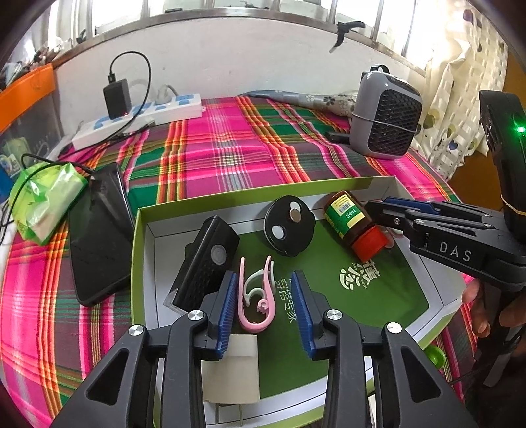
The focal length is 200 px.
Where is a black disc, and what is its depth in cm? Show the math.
Location: (288, 227)
Endpoints: (270, 205), (307, 247)
Apparent span = √((307 - 270)² + (247 - 205)²) = 56 px
Actual span ≈ 4.1 cm
Distance from the camera = focal length × actual span / apparent span = 200 × 4.1 / 56 = 14.6 cm
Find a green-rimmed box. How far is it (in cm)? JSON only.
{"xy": [138, 230], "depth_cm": 11.2}
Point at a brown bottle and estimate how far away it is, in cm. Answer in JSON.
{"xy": [353, 224], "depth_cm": 14.6}
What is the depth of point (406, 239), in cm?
16.8
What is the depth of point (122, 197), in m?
0.158
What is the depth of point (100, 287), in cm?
10.7
